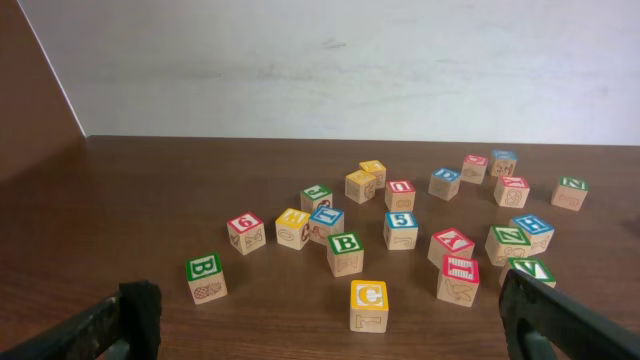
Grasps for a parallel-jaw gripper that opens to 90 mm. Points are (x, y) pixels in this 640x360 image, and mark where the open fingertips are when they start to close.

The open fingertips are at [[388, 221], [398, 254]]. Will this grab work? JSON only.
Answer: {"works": true}

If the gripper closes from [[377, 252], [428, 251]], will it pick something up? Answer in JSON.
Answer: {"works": false, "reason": "slips"}

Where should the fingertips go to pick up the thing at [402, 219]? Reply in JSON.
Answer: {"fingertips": [[374, 236], [423, 236]]}

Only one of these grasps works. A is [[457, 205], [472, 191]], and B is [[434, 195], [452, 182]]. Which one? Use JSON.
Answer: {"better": "B", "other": "misses"}

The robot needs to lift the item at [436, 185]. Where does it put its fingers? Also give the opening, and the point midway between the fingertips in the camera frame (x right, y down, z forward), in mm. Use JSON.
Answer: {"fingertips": [[427, 179], [465, 197]], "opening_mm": 61, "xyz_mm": [176, 11, 455]}

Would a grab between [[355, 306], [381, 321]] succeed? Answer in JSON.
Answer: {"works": false, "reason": "too_narrow"}

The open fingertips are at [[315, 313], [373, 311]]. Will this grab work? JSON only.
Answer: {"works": false, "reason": "finger_hits_object"}

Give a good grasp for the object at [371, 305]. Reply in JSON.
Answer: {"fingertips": [[338, 311], [397, 314]]}

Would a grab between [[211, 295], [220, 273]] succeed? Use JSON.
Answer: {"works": false, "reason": "too_narrow"}

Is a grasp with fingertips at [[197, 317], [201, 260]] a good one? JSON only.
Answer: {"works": true}

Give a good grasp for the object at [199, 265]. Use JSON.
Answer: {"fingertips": [[180, 293], [235, 275]]}

